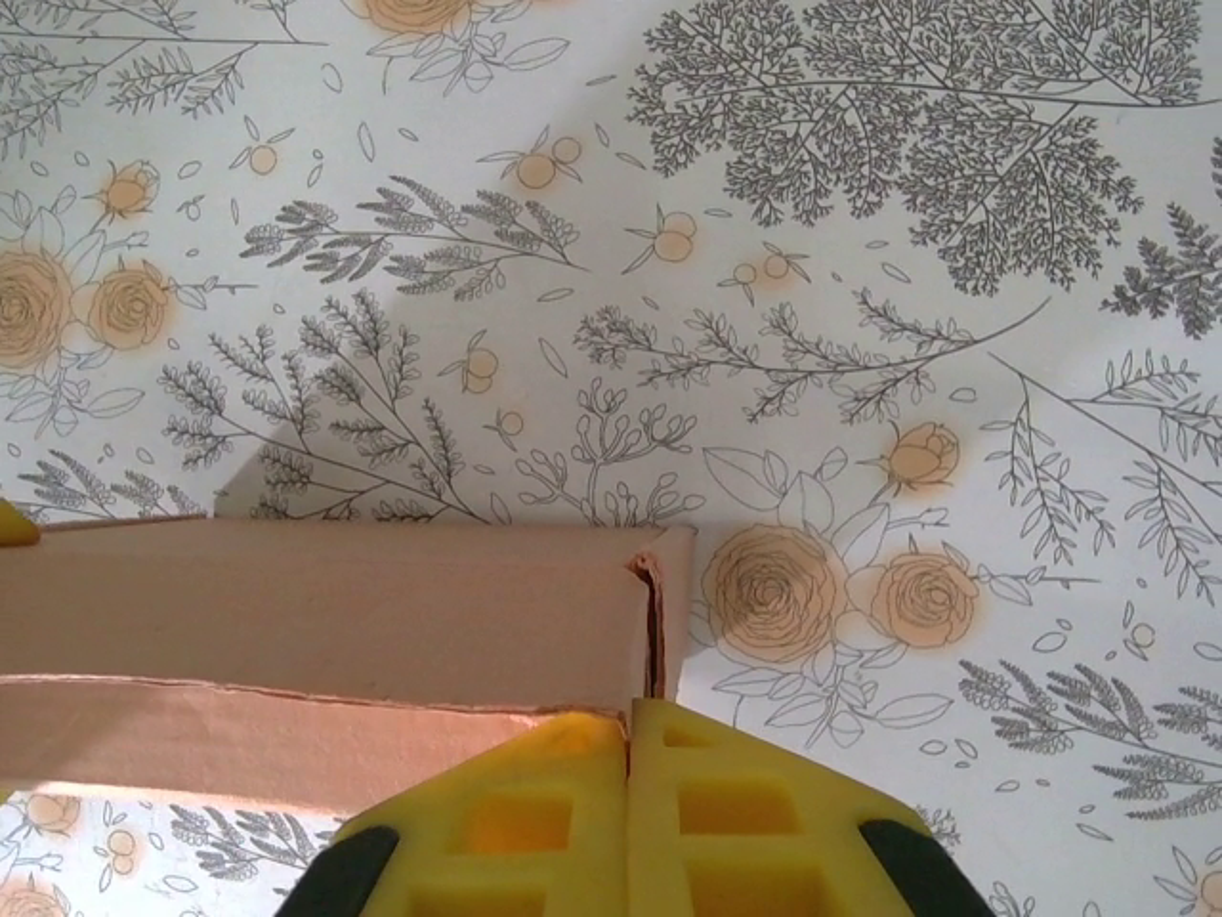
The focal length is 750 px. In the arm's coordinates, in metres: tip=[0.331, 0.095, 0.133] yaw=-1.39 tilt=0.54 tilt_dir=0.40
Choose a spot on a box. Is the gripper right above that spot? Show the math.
Box: pixel (308, 667)
Spot straight below the gripper: (674, 622)
Error right in the picture ≈ -0.044 m
Error up in the picture ≈ 0.008 m, ignoring height (the point only appears below the landing spot because of the viewpoint)
Picture right, in the arm's axes = (cos(yaw), sin(yaw)) = (cos(-1.39), sin(-1.39)) = (0.180, -0.984)
Picture up, in the arm's axes = (-sin(yaw), cos(yaw)) = (0.984, 0.180)
Move = error right × picture right + error up × picture up = -0.044 × (0.180, -0.984) + 0.008 × (0.984, 0.180) = (0.000, 0.045) m
New position = tip + move = (0.331, 0.095) + (0.000, 0.045) = (0.331, 0.140) m
Distance to move = √(0.000² + 0.045²) = 0.045 m
Lined up (within 0.02 m)? 0.045 ≥ 0.02, so no
